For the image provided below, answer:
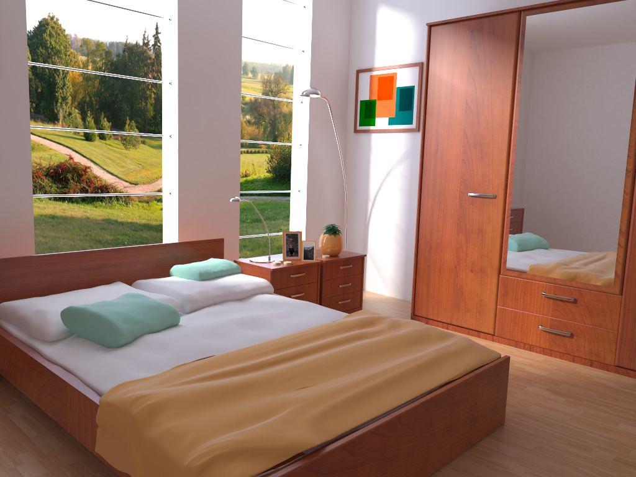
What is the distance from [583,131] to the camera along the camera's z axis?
2.97 meters

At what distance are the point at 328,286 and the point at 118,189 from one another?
109 inches

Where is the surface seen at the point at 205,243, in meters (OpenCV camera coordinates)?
(-0.72, 0.03, 3.50)

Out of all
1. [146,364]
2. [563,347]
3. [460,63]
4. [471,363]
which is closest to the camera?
[146,364]

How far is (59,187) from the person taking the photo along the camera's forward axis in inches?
200

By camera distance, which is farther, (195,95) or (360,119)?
(360,119)

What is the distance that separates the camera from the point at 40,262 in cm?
278

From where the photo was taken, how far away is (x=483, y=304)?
11.4 feet

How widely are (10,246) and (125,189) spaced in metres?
2.64

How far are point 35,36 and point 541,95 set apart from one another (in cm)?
418

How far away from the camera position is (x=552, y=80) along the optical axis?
10.1ft

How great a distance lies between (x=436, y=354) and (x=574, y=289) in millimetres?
1342

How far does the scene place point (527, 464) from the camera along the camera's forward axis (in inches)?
79.2

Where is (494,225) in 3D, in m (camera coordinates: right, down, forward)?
(1.08, -0.08, 3.37)

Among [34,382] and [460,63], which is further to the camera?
[460,63]

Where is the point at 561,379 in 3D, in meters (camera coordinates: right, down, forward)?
(1.26, 0.73, 2.85)

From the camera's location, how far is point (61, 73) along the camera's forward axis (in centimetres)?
497

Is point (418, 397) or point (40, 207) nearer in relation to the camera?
point (418, 397)

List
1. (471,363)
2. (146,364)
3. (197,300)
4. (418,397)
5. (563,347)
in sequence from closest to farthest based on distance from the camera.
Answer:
(418,397), (146,364), (471,363), (197,300), (563,347)

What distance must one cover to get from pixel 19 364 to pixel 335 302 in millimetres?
2053

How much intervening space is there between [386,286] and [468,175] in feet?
4.59

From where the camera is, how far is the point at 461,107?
3.47 m

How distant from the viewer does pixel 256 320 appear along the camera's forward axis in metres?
2.61
